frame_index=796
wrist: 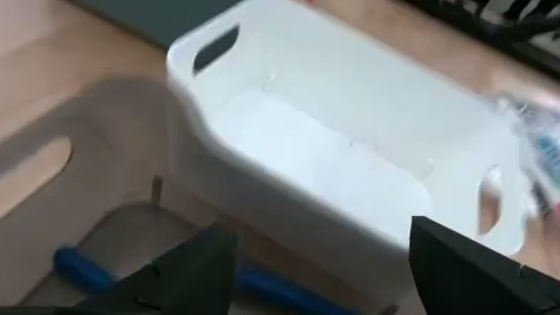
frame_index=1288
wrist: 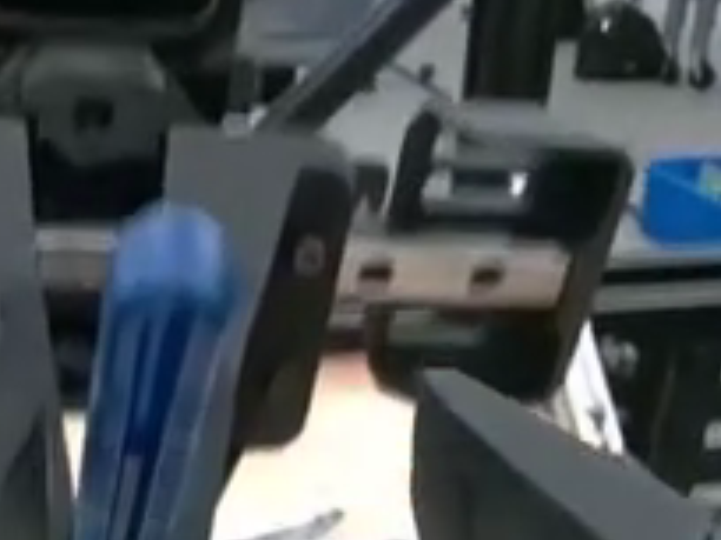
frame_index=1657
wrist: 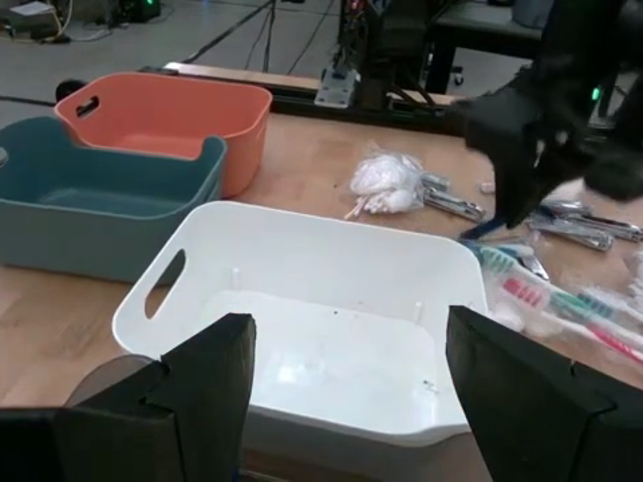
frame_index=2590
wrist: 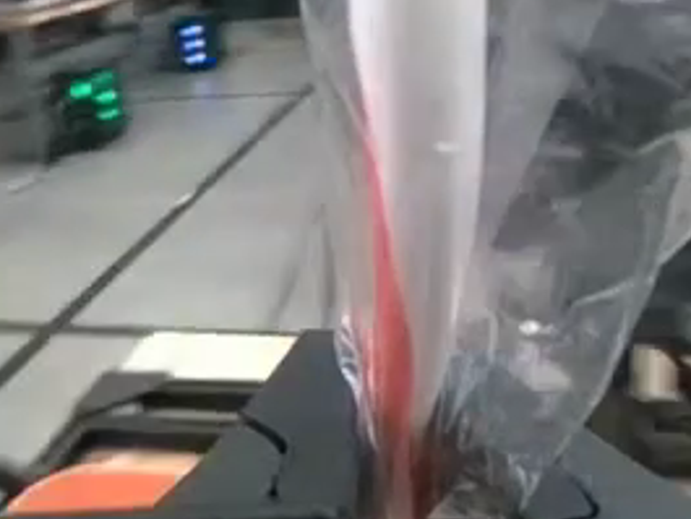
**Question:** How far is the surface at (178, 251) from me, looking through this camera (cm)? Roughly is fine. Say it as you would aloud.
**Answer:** three hundred fourteen centimetres

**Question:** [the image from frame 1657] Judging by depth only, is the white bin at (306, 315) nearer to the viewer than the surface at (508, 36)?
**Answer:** yep

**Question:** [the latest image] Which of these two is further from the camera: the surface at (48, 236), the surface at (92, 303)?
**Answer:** the surface at (48, 236)

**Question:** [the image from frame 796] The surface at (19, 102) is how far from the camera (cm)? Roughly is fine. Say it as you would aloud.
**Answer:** twenty-four centimetres

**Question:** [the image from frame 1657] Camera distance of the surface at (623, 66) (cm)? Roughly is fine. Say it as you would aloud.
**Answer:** twenty-nine centimetres

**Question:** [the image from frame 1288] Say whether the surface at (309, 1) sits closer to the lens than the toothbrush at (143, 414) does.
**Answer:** nope

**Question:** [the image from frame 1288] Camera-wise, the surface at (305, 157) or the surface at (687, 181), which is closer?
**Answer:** the surface at (305, 157)

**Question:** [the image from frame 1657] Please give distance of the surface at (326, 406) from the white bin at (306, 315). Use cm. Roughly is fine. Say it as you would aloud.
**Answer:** eight centimetres

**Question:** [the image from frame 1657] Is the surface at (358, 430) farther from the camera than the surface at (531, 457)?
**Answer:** yep

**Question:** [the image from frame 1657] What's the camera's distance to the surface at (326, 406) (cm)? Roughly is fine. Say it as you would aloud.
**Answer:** twenty-eight centimetres

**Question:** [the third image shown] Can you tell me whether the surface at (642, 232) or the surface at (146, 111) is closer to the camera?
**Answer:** the surface at (642, 232)

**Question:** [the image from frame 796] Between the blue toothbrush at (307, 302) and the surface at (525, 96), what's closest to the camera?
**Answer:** the blue toothbrush at (307, 302)

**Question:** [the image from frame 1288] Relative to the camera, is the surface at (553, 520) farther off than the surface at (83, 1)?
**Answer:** nope

